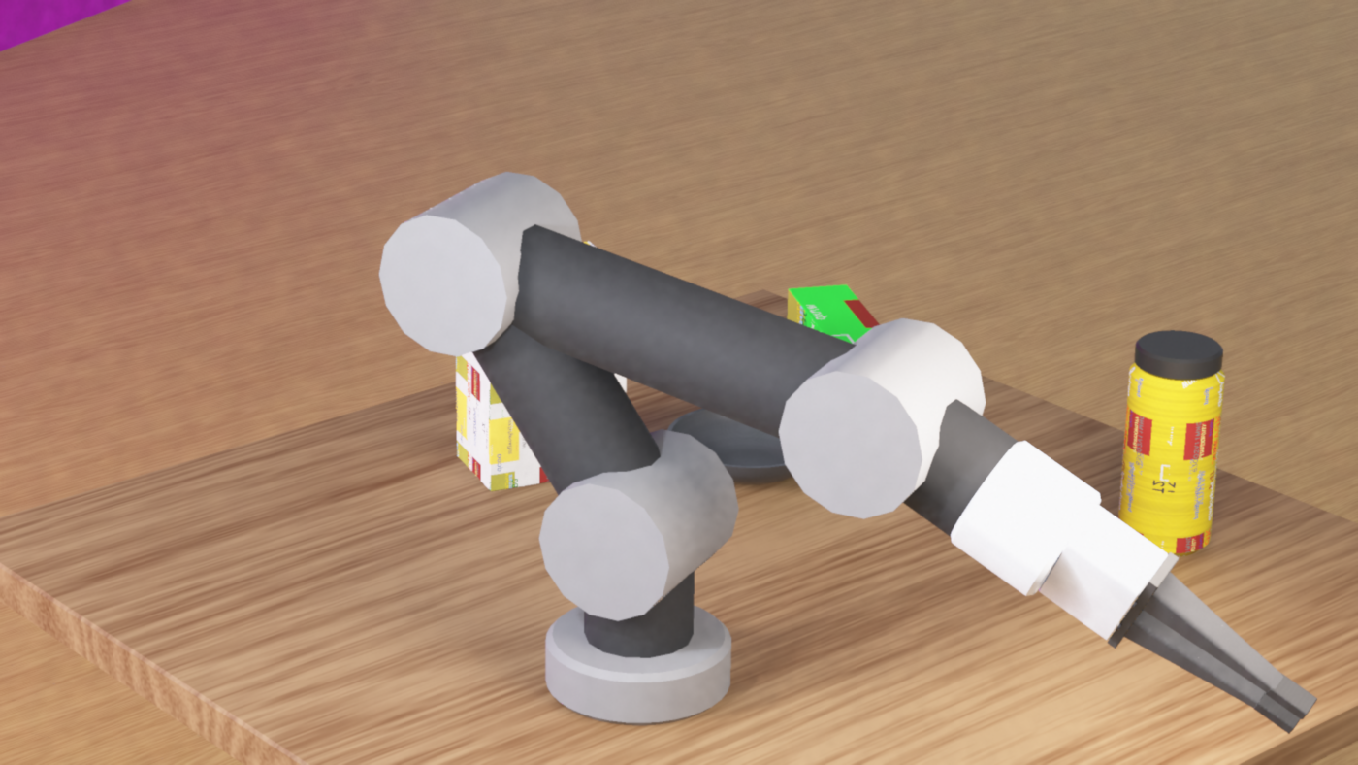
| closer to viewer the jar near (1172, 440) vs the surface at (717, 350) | surface at (717, 350) |
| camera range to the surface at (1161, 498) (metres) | 2.01 |
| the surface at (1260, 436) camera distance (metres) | 4.28 |
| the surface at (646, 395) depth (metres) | 2.29 |
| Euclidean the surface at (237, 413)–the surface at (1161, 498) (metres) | 2.48 |
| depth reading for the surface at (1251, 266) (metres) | 4.95 |
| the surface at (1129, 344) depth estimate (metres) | 4.61 |
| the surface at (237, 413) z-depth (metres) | 4.30 |
